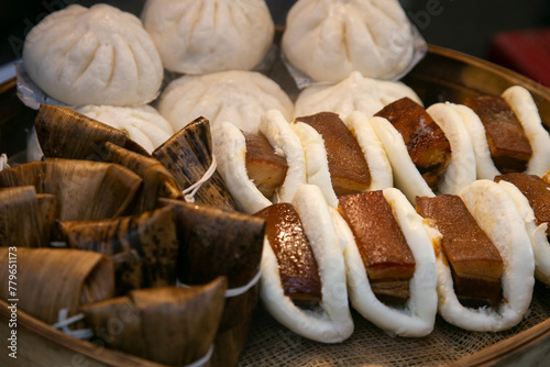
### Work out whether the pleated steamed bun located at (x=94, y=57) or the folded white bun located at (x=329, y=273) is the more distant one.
Farther: the pleated steamed bun

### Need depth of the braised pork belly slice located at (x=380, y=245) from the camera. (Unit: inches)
Roughly 16.7 in.

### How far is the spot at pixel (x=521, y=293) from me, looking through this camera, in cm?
Looks like 44.3 cm.

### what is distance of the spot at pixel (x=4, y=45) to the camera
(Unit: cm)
Depth: 58.4 cm.

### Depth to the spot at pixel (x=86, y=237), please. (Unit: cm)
38.3 cm, roughly.

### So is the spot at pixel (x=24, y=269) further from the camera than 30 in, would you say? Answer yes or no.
no

